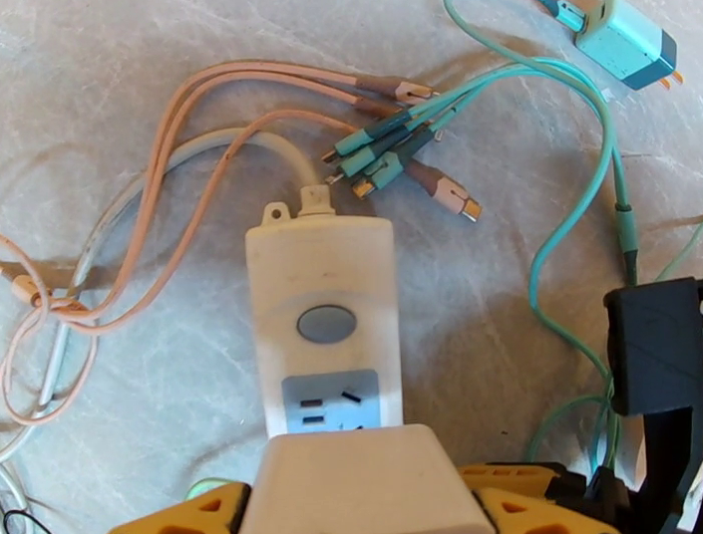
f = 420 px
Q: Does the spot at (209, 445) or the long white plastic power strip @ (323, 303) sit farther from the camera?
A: Looks like the spot at (209, 445).
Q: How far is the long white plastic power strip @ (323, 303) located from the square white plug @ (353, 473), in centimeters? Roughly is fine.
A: About 6 centimeters, straight-line.
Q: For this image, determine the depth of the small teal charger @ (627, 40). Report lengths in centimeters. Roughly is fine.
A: About 14 centimeters.
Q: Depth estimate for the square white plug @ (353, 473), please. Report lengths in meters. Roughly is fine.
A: Looks like 0.09 meters.
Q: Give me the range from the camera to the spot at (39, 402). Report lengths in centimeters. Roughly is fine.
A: Depth: 16 centimeters.
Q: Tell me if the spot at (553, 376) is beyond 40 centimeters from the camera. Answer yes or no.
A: no
